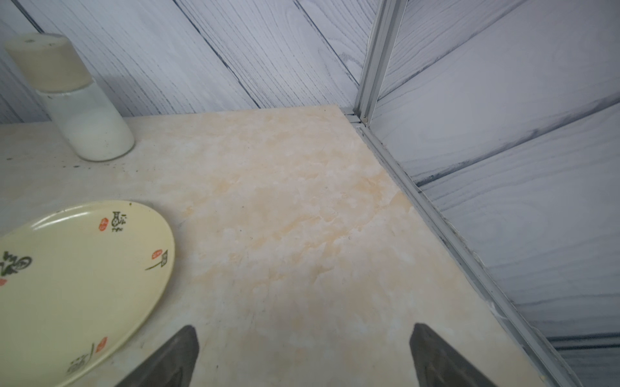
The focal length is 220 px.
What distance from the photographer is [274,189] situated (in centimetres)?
27.3

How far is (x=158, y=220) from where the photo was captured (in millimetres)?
217

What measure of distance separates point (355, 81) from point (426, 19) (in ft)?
0.41

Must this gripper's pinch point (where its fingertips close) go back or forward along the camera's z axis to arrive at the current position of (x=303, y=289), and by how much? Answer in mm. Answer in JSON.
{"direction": "forward", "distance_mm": 103}

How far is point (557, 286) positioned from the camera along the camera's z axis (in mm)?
213

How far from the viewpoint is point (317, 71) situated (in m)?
0.37

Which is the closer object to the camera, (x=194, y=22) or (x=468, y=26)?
(x=468, y=26)

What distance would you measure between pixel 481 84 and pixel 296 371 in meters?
0.35

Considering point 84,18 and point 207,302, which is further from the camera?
point 84,18

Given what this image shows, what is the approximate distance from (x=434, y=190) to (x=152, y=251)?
0.36 meters

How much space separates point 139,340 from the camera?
158mm

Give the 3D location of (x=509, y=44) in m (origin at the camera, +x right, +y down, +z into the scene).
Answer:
(0.216, -0.161, 0.232)

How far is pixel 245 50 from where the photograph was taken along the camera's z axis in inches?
13.21

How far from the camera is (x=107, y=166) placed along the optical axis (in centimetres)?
27.6

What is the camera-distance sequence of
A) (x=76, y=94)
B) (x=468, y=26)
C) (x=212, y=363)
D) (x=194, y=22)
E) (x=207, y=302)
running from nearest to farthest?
(x=212, y=363)
(x=207, y=302)
(x=76, y=94)
(x=468, y=26)
(x=194, y=22)

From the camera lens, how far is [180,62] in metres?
0.33

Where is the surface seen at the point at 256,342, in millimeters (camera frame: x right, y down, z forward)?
(-38, 99, 168)

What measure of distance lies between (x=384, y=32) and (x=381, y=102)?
0.10m

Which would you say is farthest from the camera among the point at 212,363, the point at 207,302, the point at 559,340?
the point at 559,340

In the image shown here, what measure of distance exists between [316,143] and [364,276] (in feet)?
0.68

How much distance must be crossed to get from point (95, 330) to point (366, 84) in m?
0.47

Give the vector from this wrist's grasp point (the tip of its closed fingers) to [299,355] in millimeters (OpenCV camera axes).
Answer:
(-6, 56, 70)

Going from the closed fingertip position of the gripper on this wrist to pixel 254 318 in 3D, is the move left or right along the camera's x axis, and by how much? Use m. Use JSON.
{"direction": "left", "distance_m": 0.043}

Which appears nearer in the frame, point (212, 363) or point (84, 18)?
point (212, 363)

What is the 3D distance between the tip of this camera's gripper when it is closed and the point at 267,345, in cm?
9.3

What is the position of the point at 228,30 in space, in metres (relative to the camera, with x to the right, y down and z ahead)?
(-0.113, -0.237, 0.315)

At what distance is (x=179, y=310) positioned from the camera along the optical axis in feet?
0.57
